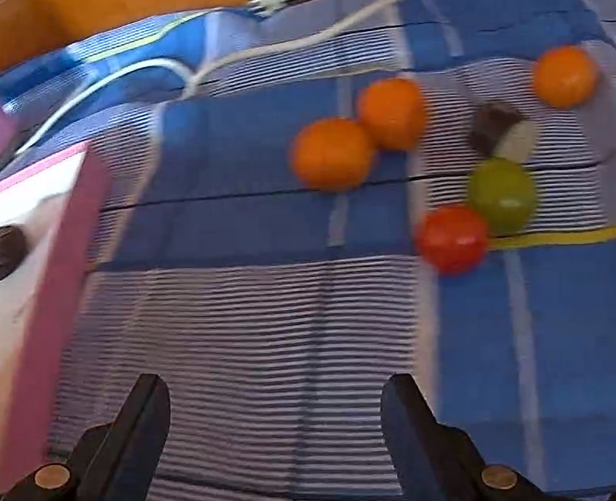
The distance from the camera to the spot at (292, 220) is 23.8 cm.
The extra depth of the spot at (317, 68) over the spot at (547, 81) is 9.3 cm.
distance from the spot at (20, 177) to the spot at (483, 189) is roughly 30.5 cm
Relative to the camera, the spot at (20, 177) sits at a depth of 30.1 cm.
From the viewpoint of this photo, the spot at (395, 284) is 19.6 cm away.
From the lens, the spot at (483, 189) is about 18.5 cm away.
